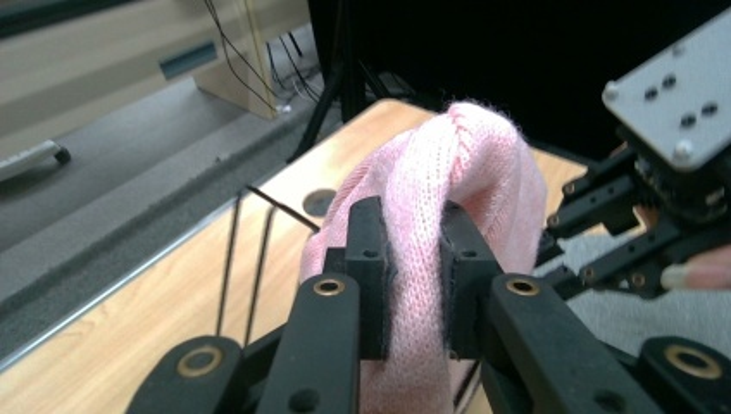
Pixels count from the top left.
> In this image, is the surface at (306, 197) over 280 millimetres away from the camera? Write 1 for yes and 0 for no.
1
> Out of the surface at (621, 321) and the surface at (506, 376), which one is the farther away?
The surface at (621, 321).
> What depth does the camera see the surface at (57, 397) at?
308 millimetres.
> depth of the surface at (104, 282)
1092 millimetres.
